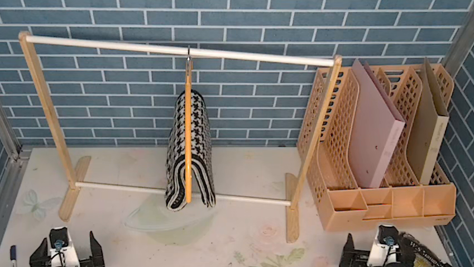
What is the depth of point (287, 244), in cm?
102.9
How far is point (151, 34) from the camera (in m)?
0.984
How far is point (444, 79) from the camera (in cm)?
104.2
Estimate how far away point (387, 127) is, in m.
0.889
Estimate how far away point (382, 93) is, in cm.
92.9
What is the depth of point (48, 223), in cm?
107.3
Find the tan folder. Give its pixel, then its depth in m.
(431, 118), 0.901 m
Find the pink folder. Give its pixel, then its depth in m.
(378, 125), 0.890 m
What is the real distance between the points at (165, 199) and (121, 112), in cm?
35.6
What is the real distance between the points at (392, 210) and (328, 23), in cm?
48.0
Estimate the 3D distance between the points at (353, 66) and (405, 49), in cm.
13.8
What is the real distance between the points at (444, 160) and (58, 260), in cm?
100.0
